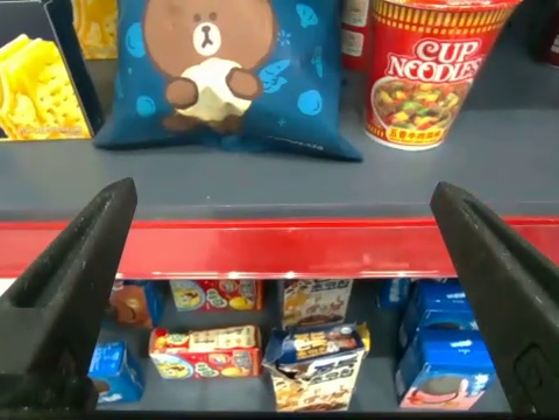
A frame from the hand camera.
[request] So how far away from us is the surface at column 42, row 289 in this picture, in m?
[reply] 0.079 metres.
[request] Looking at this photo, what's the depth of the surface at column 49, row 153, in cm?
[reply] 26.1 centimetres.
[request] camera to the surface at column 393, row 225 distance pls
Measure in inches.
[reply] 9.5 inches.
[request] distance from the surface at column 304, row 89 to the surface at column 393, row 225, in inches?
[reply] 3.9 inches.
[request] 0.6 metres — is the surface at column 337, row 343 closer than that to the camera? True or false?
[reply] True.
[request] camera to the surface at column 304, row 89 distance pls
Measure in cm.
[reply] 23.7 centimetres.
